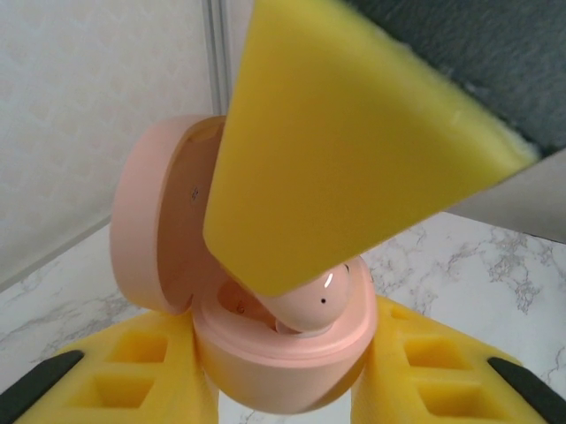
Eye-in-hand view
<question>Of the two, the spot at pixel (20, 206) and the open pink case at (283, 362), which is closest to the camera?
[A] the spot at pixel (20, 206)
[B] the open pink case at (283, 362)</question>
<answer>[B]</answer>
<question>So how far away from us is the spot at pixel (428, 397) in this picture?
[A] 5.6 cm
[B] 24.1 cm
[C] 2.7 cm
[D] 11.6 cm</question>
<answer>[A]</answer>
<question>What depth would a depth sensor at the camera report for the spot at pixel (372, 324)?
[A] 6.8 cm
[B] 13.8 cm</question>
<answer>[A]</answer>
